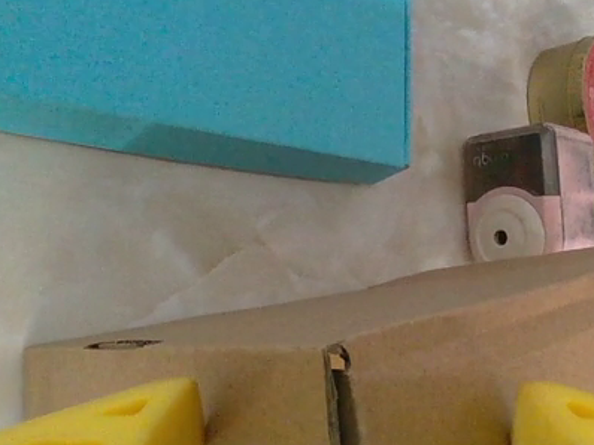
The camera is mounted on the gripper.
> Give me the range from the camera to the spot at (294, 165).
about 24.7 centimetres
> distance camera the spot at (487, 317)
about 10.1 centimetres
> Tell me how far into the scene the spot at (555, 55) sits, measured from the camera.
about 38.4 centimetres
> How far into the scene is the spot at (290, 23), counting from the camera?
about 22.7 centimetres
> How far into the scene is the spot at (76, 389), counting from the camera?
about 14.9 centimetres
